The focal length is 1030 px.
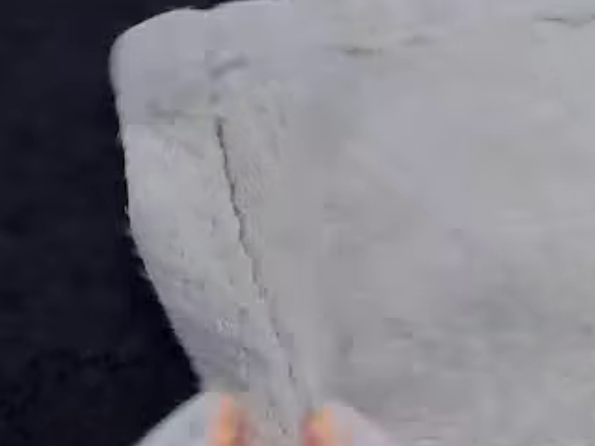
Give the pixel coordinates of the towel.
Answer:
(476,210)

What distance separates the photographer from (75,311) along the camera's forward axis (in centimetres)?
12.1

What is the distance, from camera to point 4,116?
0.441 ft

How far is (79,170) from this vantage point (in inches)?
5.12

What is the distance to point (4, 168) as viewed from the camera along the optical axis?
13.0 cm

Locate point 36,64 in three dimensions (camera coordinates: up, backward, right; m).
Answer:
(0.022, -0.138, -0.036)

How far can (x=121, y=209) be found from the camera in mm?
127

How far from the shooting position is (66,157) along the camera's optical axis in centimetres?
13.1

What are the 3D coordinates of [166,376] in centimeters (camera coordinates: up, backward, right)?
(-1.8, -11.7, -1.5)

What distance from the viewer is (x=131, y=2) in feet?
0.468

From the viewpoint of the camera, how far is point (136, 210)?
12.6cm
